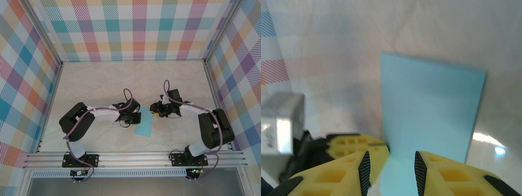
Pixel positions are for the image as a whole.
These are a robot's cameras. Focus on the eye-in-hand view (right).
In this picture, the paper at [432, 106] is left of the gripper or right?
Right
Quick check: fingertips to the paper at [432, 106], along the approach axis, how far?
Around 3.9 cm
